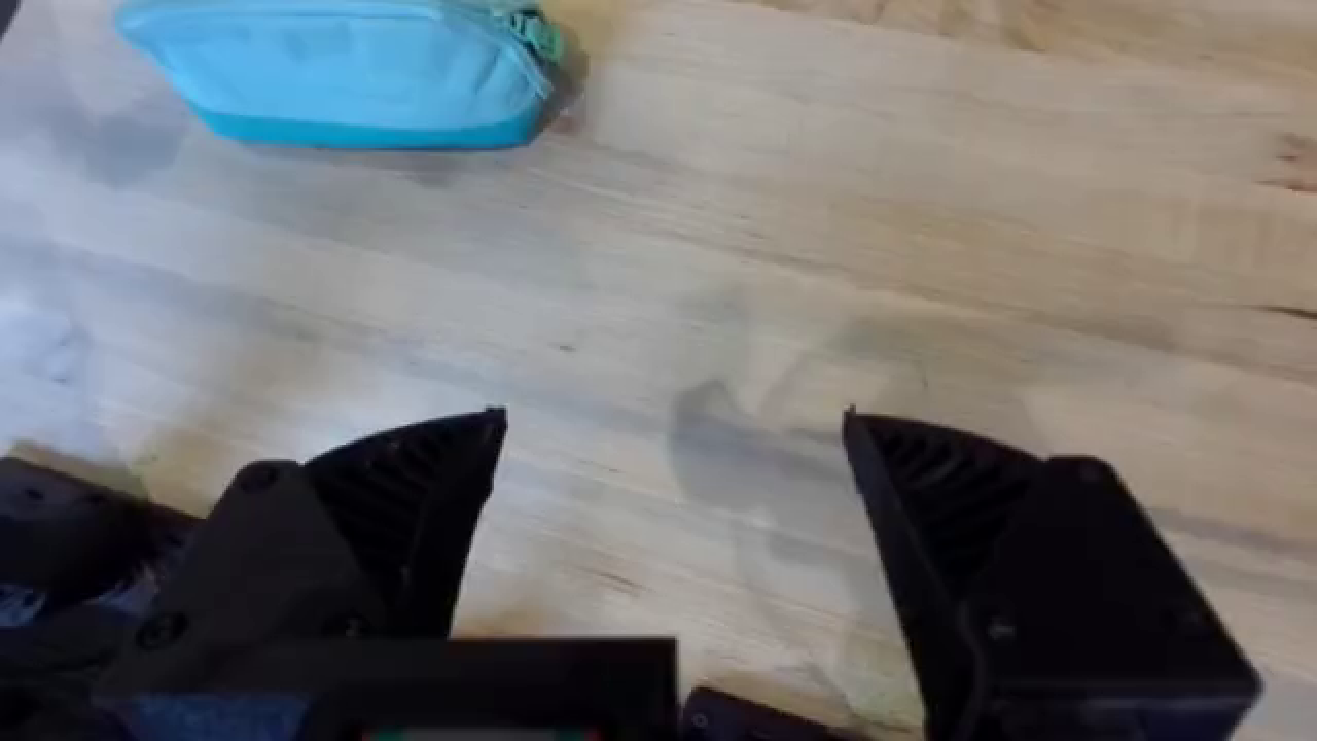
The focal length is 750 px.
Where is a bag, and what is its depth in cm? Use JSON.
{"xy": [338, 75], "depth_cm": 39.6}
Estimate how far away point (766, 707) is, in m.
0.43
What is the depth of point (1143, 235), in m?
0.39
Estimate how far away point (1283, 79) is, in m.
0.37
